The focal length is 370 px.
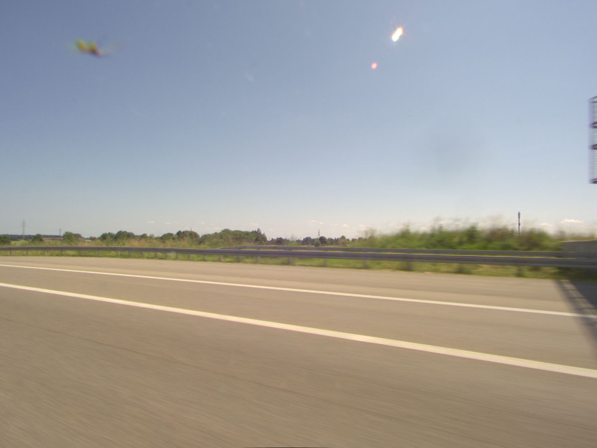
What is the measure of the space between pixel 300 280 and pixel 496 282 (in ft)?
21.2

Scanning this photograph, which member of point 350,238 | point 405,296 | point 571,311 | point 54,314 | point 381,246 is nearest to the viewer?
point 54,314

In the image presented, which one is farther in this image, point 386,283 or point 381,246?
point 381,246

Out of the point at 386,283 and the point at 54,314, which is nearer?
the point at 54,314

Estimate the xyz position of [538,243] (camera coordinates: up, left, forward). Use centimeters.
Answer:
(-81, -1023, 1600)

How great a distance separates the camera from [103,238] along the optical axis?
35.9 metres

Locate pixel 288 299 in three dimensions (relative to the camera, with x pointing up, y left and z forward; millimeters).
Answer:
(-1710, 250, 8640)

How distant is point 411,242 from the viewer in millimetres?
18914

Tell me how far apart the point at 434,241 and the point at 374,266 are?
3725 millimetres

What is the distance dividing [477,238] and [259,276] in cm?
1070

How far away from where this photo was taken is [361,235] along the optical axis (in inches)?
871

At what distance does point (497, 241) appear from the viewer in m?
17.0

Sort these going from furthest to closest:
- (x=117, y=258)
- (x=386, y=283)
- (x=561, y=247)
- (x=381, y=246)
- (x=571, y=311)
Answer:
1. (x=117, y=258)
2. (x=381, y=246)
3. (x=561, y=247)
4. (x=386, y=283)
5. (x=571, y=311)

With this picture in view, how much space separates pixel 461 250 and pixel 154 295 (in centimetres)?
1387

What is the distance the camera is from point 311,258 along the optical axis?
1778 cm

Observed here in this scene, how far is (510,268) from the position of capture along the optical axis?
51.0 ft

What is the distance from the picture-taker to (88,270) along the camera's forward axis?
15.2 meters

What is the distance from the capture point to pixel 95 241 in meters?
30.8

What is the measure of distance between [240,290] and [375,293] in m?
3.63

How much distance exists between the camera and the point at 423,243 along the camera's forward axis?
60.6 feet

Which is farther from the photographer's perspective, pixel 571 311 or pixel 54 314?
pixel 571 311

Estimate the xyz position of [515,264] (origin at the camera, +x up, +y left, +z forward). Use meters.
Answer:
(-1.41, -7.88, 13.58)

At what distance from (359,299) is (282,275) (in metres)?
5.64
